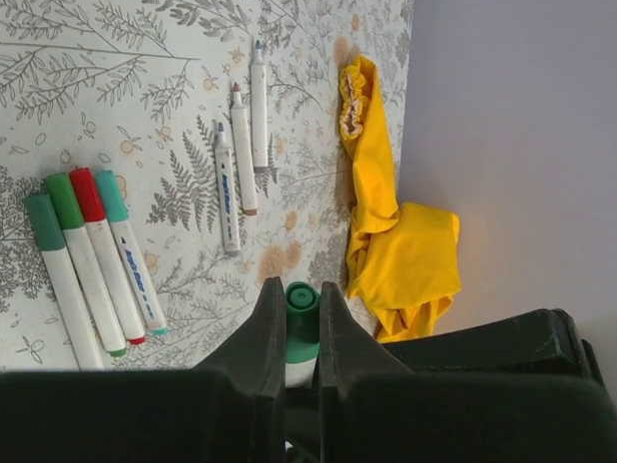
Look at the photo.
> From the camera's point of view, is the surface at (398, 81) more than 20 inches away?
Yes
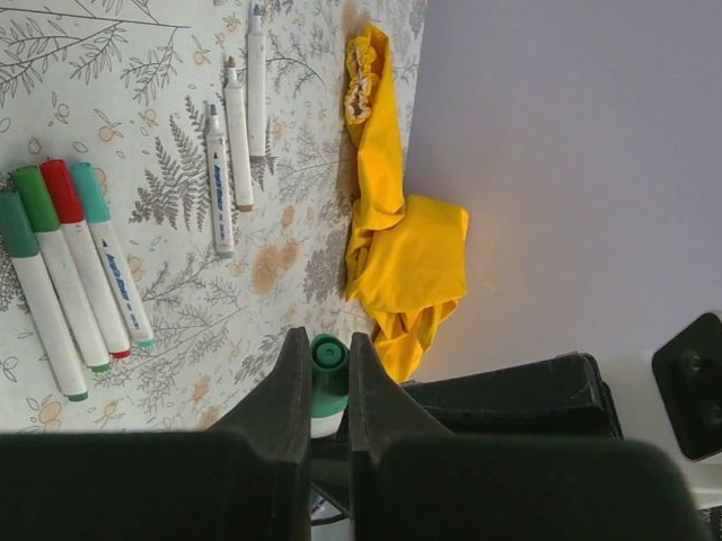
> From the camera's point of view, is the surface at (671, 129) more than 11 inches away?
Yes
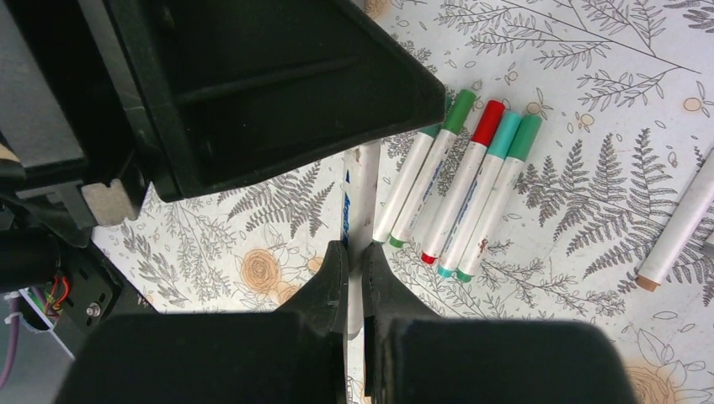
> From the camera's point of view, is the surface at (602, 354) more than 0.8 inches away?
Yes
